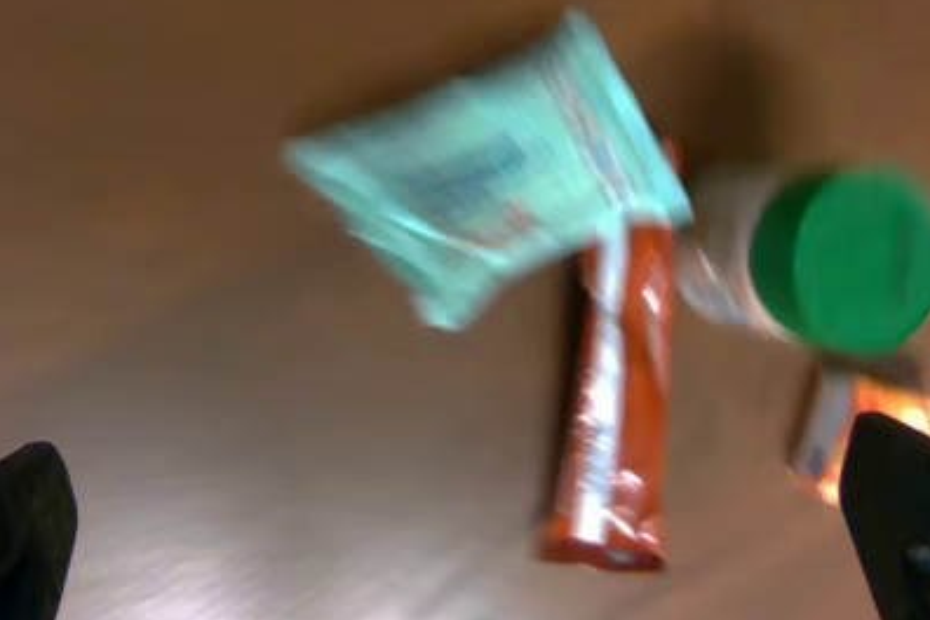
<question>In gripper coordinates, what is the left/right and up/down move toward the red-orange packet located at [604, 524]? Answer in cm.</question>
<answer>6.5 right / 16.8 down</answer>
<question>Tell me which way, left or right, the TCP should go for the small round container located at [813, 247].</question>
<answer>right</answer>
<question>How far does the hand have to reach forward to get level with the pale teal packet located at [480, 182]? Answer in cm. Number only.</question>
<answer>19.3</answer>
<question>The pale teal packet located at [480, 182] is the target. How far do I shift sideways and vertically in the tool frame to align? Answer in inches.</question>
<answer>0.5 right / 1.4 down</answer>
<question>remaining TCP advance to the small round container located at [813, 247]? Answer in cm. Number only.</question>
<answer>15.8</answer>
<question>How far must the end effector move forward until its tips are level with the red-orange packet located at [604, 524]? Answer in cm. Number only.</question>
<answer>15.5</answer>
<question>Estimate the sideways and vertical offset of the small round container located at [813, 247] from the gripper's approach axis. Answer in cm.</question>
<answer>12.5 right / 4.4 down</answer>
